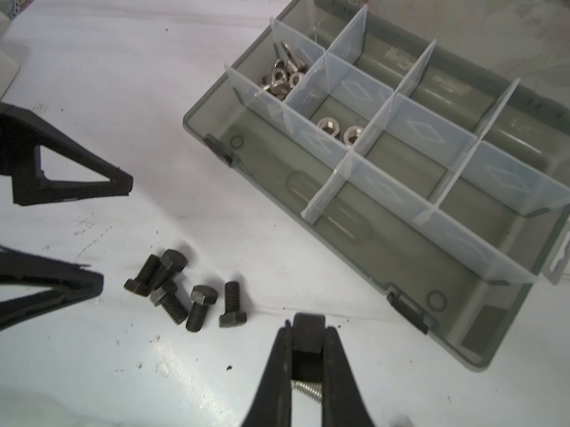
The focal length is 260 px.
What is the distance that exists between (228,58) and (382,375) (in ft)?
1.16

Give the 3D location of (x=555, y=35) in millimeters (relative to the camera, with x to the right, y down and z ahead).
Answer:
(293, -179, 241)

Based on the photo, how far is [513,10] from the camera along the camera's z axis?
0.26 meters

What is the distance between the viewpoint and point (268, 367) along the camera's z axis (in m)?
0.08

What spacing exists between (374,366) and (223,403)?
12.8cm

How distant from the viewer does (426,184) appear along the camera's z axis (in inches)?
9.12

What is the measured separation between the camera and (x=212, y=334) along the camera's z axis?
9.55 inches

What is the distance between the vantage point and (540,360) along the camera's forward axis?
7.43 inches

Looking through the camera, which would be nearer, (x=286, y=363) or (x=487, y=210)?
(x=286, y=363)

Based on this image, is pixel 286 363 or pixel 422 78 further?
pixel 422 78

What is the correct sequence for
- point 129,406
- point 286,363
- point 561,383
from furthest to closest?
point 129,406, point 561,383, point 286,363

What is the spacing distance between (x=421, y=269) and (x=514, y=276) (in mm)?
64

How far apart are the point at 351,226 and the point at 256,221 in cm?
9.3

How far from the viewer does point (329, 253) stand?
238mm

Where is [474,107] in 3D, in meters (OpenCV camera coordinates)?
(0.186, -0.097, 0.230)

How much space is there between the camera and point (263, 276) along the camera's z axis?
0.24 metres

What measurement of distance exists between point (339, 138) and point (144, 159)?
0.22m

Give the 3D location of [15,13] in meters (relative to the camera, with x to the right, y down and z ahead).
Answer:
(-0.454, -0.319, 0.449)

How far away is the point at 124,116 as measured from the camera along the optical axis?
0.32 m

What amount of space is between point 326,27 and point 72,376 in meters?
0.42

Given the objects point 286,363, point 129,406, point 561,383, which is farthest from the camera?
point 129,406

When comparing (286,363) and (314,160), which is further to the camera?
(314,160)

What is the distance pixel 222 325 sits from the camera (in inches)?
8.84
